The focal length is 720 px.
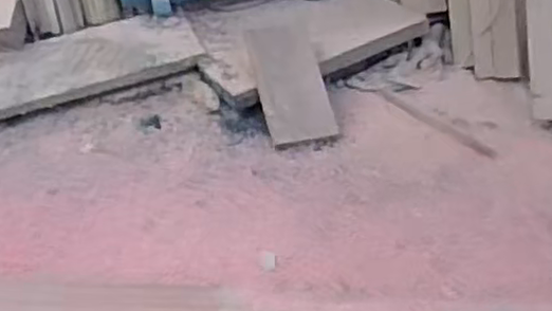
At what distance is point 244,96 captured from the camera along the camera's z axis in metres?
1.18

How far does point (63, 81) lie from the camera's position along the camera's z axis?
125.7cm

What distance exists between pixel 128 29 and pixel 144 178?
0.37m

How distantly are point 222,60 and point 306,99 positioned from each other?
19.0 cm

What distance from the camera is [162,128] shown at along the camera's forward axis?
1203 millimetres

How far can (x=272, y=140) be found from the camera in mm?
1140

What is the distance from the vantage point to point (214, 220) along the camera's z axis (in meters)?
1.02

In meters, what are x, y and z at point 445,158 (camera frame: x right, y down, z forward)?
(0.258, 0.004, 1.100)

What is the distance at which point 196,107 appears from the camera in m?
1.23

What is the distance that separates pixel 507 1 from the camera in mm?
1210

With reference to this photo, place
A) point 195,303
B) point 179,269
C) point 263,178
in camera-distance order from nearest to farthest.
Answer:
point 195,303, point 179,269, point 263,178

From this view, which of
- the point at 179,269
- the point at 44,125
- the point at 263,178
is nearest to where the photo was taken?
the point at 179,269

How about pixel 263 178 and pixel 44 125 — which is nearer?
pixel 263 178

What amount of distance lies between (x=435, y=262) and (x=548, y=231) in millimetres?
178

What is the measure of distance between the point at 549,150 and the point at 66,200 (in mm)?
734

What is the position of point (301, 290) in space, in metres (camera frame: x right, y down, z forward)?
(0.033, 0.170, 0.912)

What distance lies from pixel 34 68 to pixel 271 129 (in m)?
0.46

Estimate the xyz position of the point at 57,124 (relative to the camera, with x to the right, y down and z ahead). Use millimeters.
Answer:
(-364, -52, 1202)

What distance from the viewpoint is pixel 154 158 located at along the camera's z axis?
1.14 metres

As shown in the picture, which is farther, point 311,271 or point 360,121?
point 360,121

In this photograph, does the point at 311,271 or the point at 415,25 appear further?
the point at 415,25

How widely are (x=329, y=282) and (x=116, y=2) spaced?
840 mm

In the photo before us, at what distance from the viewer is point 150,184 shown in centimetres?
108.2
